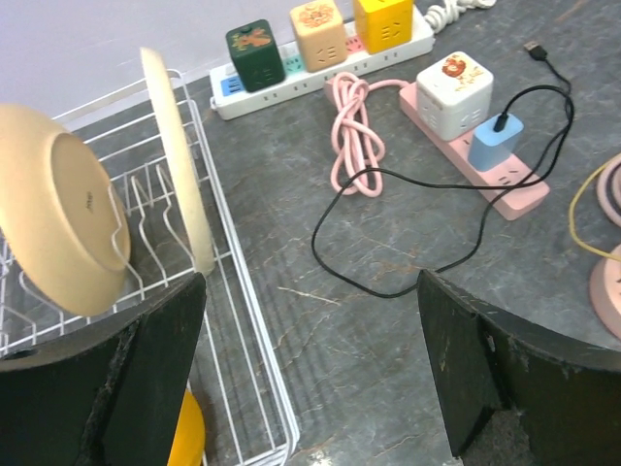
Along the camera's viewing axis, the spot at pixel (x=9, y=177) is 26 centimetres out.
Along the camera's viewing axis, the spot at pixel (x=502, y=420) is 8 centimetres out.
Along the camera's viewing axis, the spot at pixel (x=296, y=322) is 38 centimetres out.
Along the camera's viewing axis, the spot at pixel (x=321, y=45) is 46 centimetres out.
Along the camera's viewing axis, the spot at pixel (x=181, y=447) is 30 centimetres out.
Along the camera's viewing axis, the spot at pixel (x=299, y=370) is 35 centimetres out.
